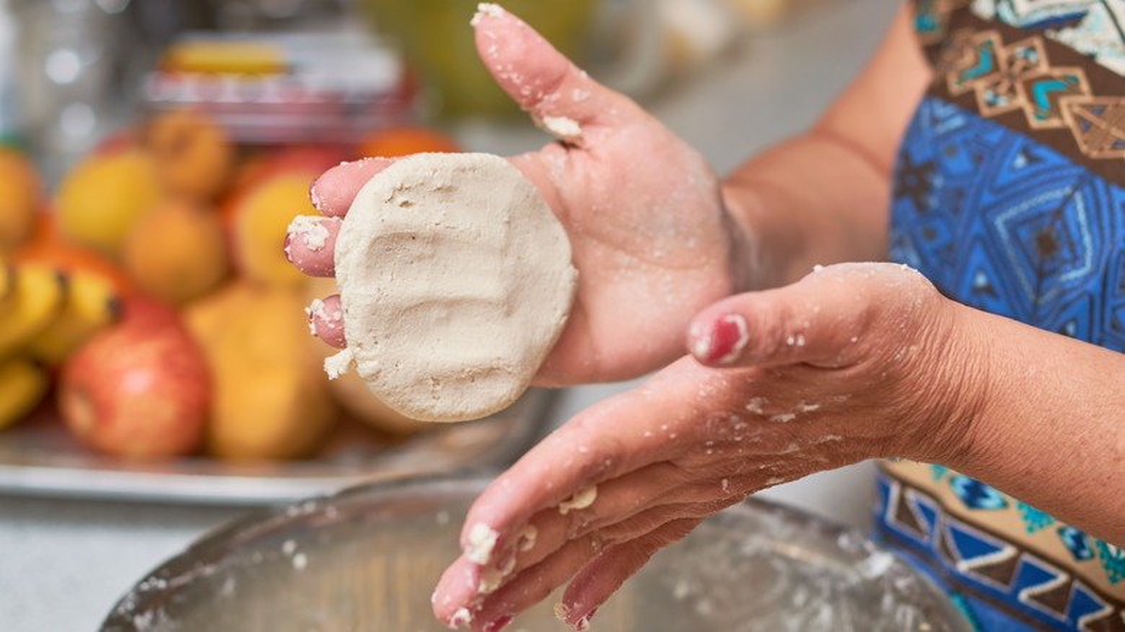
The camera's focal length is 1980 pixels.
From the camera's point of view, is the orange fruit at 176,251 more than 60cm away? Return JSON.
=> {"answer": true}
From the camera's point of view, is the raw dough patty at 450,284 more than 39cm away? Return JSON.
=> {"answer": true}
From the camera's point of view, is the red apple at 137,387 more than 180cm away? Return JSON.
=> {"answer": false}
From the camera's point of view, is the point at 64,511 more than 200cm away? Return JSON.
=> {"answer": false}
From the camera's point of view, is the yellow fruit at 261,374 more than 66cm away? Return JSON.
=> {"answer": true}
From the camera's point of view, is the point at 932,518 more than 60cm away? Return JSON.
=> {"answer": true}
